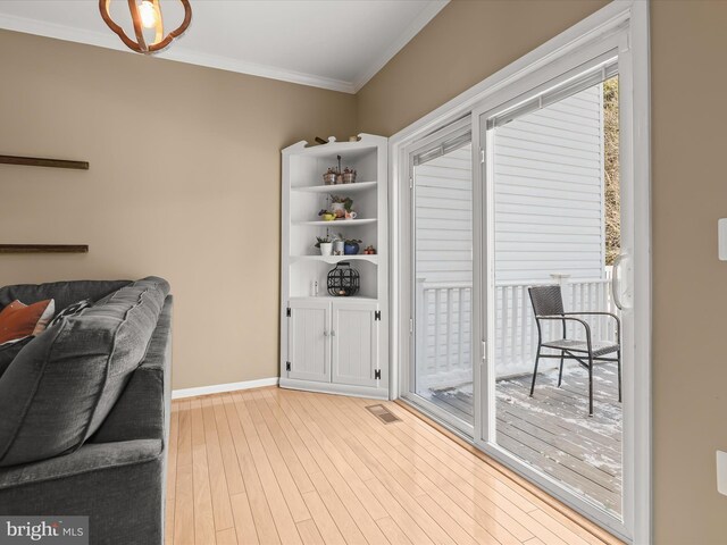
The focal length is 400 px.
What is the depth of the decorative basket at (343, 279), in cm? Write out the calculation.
Opposite edges: (343, 261), (343, 297)
Real size ≈ 32.5 cm
Apparent size = 297 - 261 = 36 px
Distance = focal length · real size / apparent size = 400 · 32.5 / 36 = 361.1 cm
